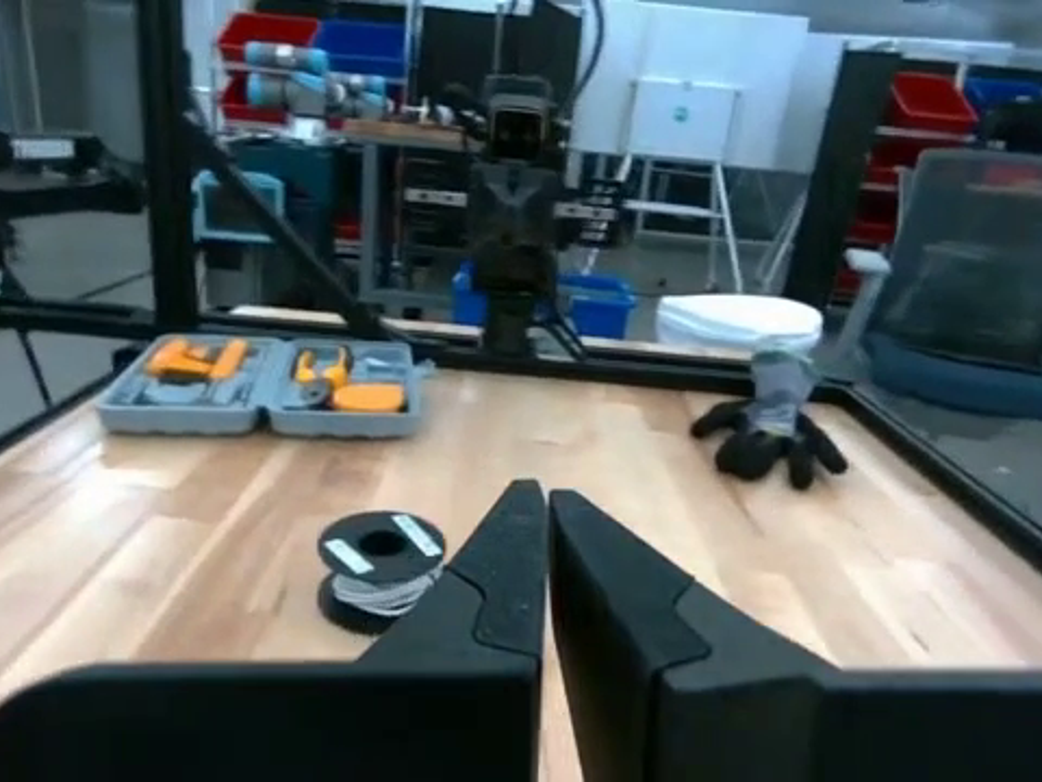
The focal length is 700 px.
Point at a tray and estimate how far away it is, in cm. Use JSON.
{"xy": [224, 411], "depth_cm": 54.4}
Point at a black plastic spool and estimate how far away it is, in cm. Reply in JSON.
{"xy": [363, 531], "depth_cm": 38.0}
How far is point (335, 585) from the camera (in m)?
0.372
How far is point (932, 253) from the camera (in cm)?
206.0
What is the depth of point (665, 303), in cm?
186.7
